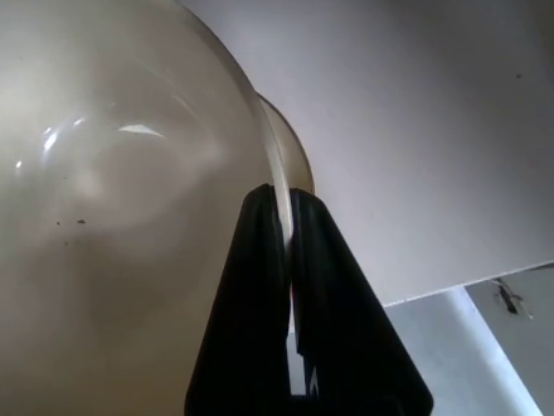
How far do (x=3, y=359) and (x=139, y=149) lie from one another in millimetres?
96

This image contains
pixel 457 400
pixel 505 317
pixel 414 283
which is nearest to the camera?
pixel 414 283

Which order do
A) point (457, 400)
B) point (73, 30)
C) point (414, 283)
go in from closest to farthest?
point (73, 30)
point (414, 283)
point (457, 400)

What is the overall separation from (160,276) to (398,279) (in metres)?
0.116

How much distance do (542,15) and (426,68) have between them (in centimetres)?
5.9

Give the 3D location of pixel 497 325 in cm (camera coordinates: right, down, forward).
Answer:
(22.6, 12.1, 43.1)

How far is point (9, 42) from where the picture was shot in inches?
5.44

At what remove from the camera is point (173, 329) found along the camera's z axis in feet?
0.530

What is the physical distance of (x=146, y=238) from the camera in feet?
0.563

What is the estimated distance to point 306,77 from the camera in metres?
0.243

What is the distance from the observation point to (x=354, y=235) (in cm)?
21.8

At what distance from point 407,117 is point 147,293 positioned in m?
0.159

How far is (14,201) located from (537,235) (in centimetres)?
23.2

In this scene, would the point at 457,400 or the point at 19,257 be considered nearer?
the point at 19,257

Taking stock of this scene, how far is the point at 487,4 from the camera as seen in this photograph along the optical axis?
0.737ft

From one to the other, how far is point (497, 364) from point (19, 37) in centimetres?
60.7

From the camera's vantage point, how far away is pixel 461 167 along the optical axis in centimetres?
21.1

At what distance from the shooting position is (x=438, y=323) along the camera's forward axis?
22.14 inches

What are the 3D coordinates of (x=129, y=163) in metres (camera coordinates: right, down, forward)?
(-0.062, -0.019, 0.170)

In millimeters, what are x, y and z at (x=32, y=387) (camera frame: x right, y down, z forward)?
(-91, 67, 145)

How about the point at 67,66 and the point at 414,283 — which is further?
the point at 414,283

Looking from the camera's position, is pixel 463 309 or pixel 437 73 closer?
pixel 437 73

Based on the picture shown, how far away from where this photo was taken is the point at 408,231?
8.30 inches
